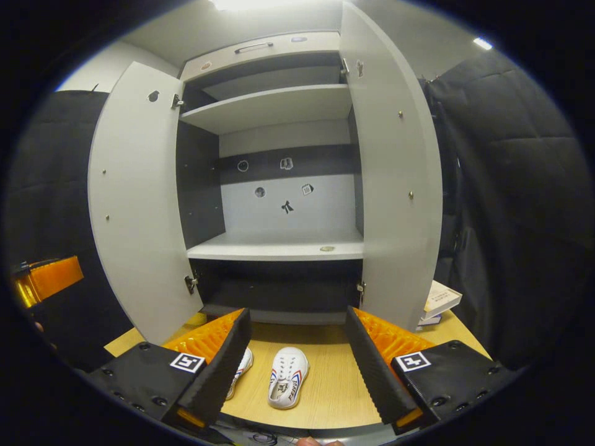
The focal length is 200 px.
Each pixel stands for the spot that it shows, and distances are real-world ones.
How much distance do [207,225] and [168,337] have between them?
41.3 centimetres

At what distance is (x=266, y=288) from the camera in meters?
0.60

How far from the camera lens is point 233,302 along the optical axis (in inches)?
20.17

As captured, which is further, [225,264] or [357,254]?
[225,264]

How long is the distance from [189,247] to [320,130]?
598mm

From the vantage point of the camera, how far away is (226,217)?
727 mm

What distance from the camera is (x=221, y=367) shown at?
7.0cm

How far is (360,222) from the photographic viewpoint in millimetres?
569

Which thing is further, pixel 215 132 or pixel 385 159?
pixel 215 132

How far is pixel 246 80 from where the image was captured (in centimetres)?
46.2

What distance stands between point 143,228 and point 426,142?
18.71 inches

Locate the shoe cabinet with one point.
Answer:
(273,248)

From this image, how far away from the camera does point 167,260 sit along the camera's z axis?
387 mm

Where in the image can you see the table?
[334,384]

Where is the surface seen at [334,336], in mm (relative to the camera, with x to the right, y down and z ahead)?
(110, 376, 486)

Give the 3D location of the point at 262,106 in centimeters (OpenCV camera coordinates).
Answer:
(-9.8, -36.8, 45.8)

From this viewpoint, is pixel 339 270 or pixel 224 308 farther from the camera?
pixel 339 270

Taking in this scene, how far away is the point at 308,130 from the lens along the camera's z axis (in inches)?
24.64

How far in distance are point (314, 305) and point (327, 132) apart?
24.81 inches
